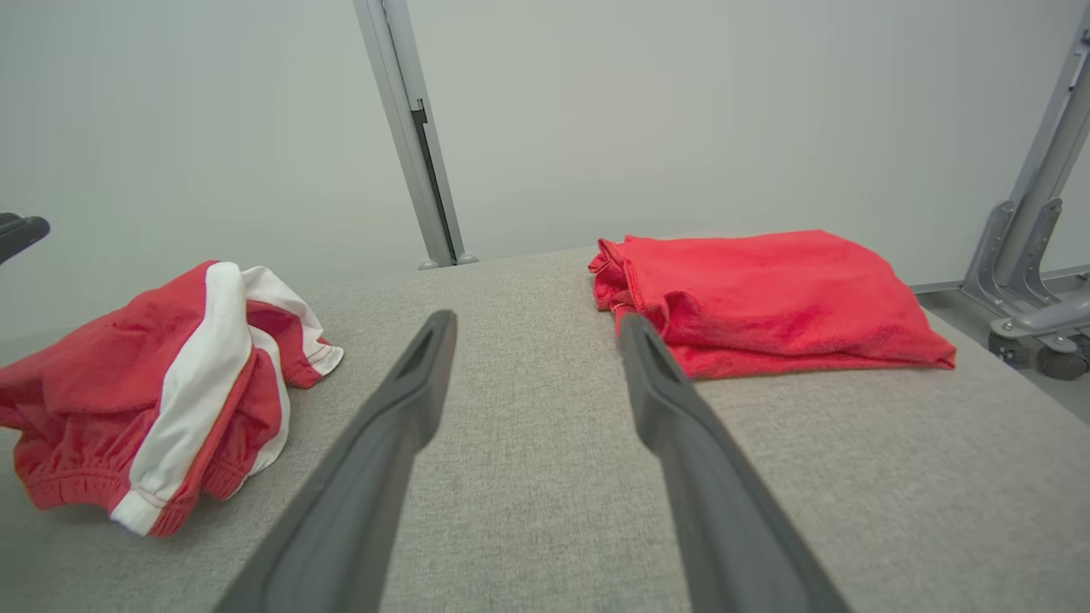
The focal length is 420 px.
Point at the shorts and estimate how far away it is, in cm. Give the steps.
Location: (128, 375)
Opposite edges: (124, 307), (226, 498)
Size in pixels = sqrt((226 - 124)**2 + (498 - 307)**2) = 217 px
True size ~ 11.3 cm
Distance = focal length * true size / size in pixels = 420 * 11.3 / 217 = 21.9 cm
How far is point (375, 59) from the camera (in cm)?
58.3
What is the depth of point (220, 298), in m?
0.216
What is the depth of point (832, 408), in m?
0.220
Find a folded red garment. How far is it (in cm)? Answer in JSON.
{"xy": [766, 289], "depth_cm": 27.1}
